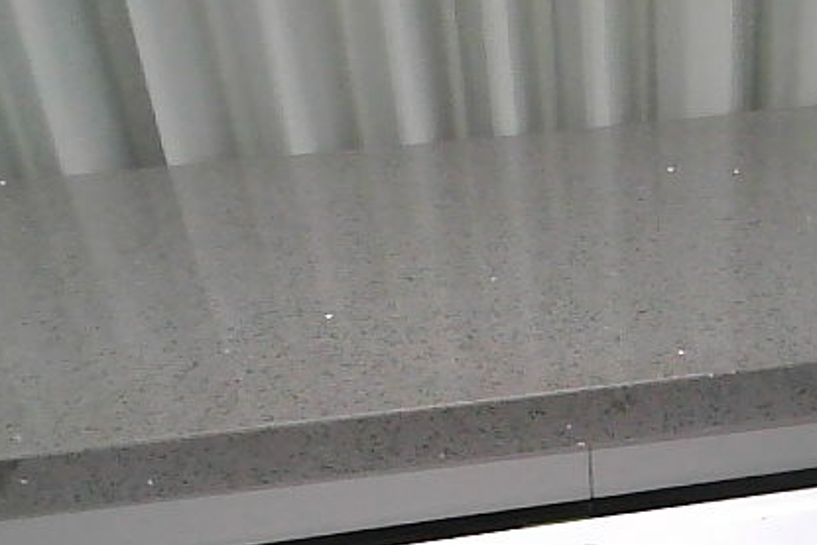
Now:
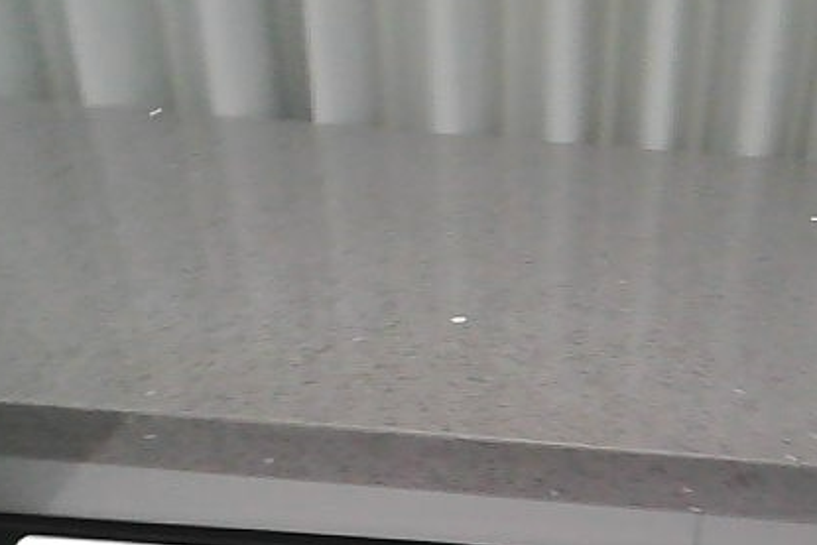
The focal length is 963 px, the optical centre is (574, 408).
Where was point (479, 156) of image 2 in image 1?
[335, 170]
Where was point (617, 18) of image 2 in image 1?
[444, 14]
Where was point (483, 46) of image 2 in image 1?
[319, 63]
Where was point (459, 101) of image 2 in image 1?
[307, 121]
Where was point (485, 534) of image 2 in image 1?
[386, 512]
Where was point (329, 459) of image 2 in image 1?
[213, 466]
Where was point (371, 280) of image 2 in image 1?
[235, 297]
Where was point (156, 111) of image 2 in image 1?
[2, 181]
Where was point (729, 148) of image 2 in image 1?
[582, 122]
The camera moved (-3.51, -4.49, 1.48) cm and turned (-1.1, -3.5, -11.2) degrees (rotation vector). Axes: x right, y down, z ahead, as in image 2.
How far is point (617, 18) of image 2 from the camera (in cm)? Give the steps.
In image 1: (444, 14)
Lens distortion: small
With the camera's turn undone = (444, 14) rotated by (1.1, 3.5, 11.2) degrees = (583, -18)
Shift in y = -18 - 18 = -36 px
Pixels from centre = -18 - 408 = -426 px
Depth = (focal length · move down - pixels from centre · move ahead) / shift = (963 · (-4.49) - (-426) · 1.48) / (-36) = (-4323.87 - (-630.48)) / (-36) = -3693.39 / (-36) = 102.6 cm
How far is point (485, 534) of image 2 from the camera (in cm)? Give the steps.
In image 1: (386, 512)
Lens distortion: small
With the camera's turn undone = (386, 512) rotated by (1.1, 3.5, 11.2) degrees = (432, 460)
Shift in y = 460 - 534 = -74 px
Pixels from centre = 460 - 408 = 52 px
Depth = (focal length · move down - pixels from centre · move ahead) / shift = (963 · (-4.49) - 52 · 1.48) / (-74) = (-4323.87 - 76.96) / (-74) = -4400.83 / (-74) = 59.5 cm
